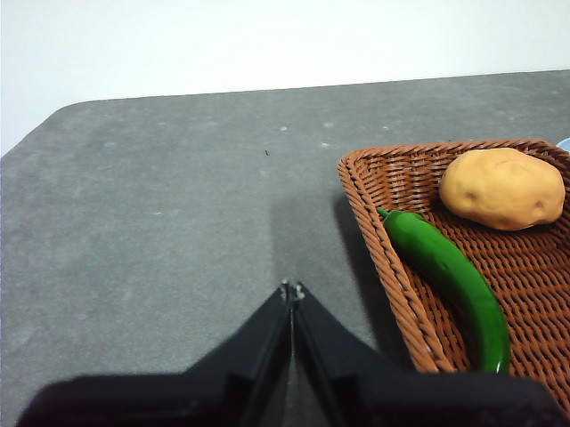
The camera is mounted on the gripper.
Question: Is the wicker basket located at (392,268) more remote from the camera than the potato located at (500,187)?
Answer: nope

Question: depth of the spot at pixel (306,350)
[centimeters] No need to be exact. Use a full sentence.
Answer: Measured from the camera, the spot at pixel (306,350) is 10 centimeters away.

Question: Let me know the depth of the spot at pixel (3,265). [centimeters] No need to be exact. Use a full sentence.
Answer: The spot at pixel (3,265) sits 33 centimeters from the camera.

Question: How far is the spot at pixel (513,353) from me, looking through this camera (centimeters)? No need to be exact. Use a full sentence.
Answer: The distance between the lens and the spot at pixel (513,353) is 23 centimeters.

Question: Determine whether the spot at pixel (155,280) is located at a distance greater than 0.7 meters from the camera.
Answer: nope

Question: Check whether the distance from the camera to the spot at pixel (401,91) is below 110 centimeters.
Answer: yep

